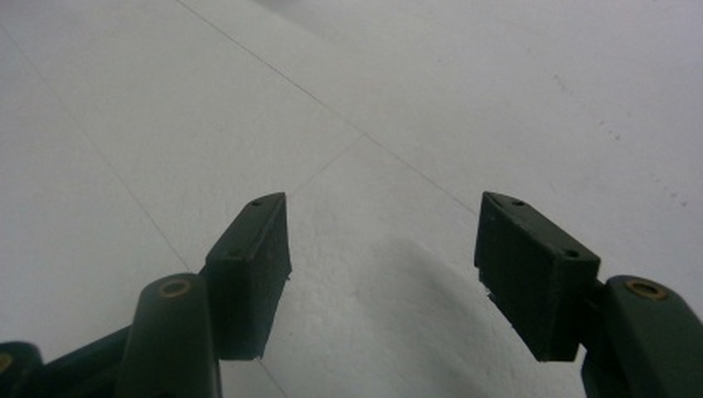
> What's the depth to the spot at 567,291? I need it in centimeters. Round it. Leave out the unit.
7
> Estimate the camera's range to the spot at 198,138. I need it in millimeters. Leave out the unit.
173
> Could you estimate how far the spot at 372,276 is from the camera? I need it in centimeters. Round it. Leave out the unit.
13
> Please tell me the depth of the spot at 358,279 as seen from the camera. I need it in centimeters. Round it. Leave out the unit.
13
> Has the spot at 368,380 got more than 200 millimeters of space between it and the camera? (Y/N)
N
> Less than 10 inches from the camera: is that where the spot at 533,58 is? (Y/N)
Y
